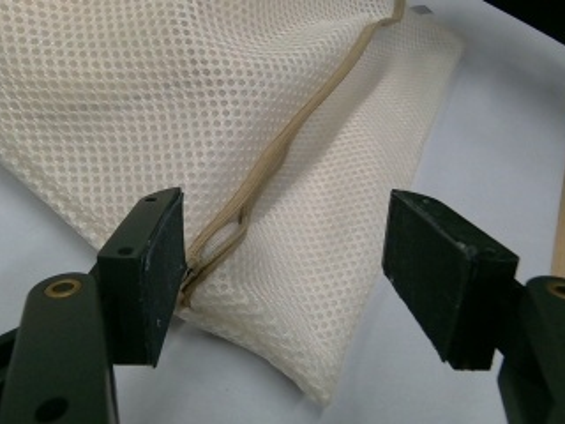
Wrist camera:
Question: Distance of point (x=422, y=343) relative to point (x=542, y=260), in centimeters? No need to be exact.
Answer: 10

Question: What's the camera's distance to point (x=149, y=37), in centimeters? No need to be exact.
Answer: 13

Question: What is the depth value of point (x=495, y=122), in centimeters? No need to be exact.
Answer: 28

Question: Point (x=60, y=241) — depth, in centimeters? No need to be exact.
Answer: 14

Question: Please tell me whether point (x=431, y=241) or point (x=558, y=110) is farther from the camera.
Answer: point (x=558, y=110)

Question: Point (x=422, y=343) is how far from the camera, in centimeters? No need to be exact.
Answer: 17

